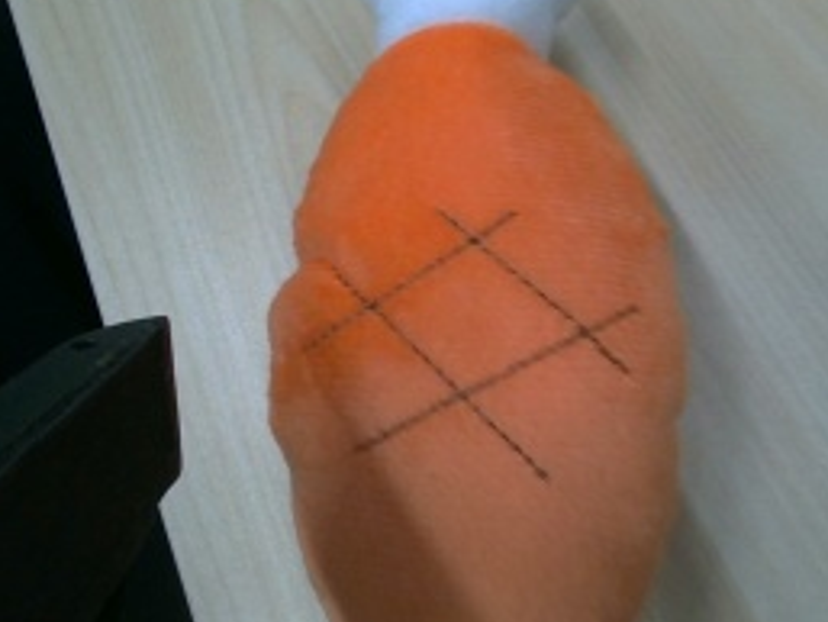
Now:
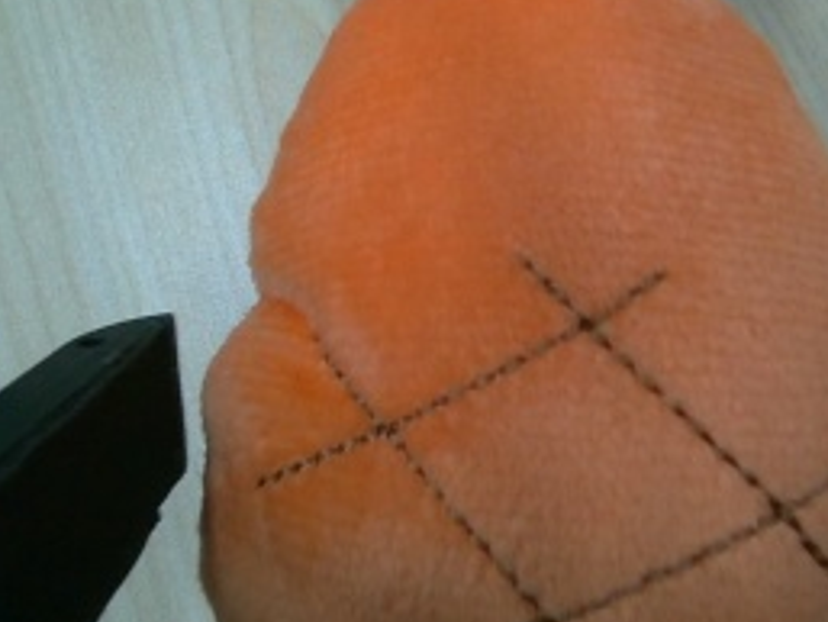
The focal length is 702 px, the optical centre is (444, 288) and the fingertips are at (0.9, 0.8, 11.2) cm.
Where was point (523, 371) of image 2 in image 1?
[441, 267]
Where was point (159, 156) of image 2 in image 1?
[226, 205]
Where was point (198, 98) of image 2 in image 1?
[251, 166]
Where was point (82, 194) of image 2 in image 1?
[174, 235]
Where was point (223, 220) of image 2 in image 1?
[271, 244]
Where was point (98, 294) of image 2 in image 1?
[186, 301]
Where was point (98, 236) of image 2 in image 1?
[186, 261]
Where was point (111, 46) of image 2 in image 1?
[191, 138]
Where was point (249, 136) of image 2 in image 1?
[286, 188]
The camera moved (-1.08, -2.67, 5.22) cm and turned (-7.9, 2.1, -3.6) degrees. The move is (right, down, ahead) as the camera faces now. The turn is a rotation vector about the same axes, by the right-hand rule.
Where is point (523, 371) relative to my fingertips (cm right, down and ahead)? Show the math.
In image 1: (441, 267)
Lens distortion: small
Without the rotation = (441, 267) rotated by (7.9, -2.1, 3.6) degrees = (419, 168)
Shift in y = 168 - 371 = -203 px
Pixels from centre = 168 - 288 = -120 px
Depth = (focal length * move down - pixels from centre * move ahead) / shift = (702 * (-2.67) - (-120) * 5.22) / (-203) = (-1874.34 - (-626.4)) / (-203) = -1247.94 / (-203) = 6.1 cm
Right of the camera = (x - centre x) * depth / focal length = (523 - 444) * 6.1 / 702 = 0.7 cm
Down from the camera = (y - centre y) * depth / focal length = (371 - 288) * 6.1 / 702 = 0.7 cm
From the fingertips = (right, down, depth) - fingertips = (0.7, 0.7, 6.1) - (0.9, 0.8, 11.2) = (-0.2, -0.1, -5.1) cm
Would closing now pinch that exact spot? maybe
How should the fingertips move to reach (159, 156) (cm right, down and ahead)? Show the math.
In image 1: (226, 205)
Lens distortion: small
Without the rotation = (226, 205) rotated by (7.9, -2.1, 3.6) degrees = (200, 88)
Shift in y = 88 - 156 = -68 px
Pixels from centre = 88 - 288 = -200 px
Depth = (focal length * move down - pixels from centre * move ahead) / shift = (702 * (-2.67) - (-200) * 5.22) / (-68) = (-1874.34 - (-1044)) / (-68) = -830.34 / (-68) = 12.2 cm
Right of the camera = (x - centre x) * depth / focal length = (159 - 444) * 12.2 / 702 = -5.0 cm
Down from the camera = (y - centre y) * depth / focal length = (156 - 288) * 12.2 / 702 = -2.3 cm
From the fingertips = (right, down, depth) - fingertips = (-5.0, -2.3, 12.2) - (0.9, 0.8, 11.2) = (-5.9, -3.1, 1.0) cm
Would closing now pinch that exact spot? no
